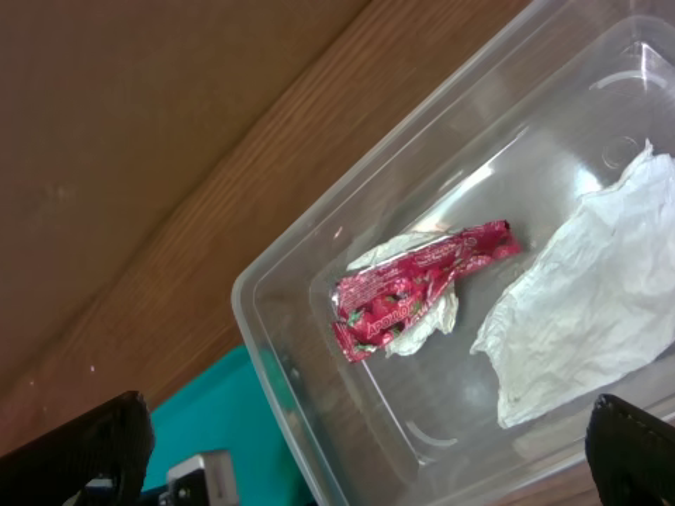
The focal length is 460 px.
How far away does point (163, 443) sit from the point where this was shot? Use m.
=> 0.522 m
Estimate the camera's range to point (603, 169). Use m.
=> 0.281 m
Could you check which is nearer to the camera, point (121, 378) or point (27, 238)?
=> Point (27, 238)
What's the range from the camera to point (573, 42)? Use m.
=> 0.270 m
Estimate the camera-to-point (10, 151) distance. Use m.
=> 0.377 m
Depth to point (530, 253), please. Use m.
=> 0.304 m
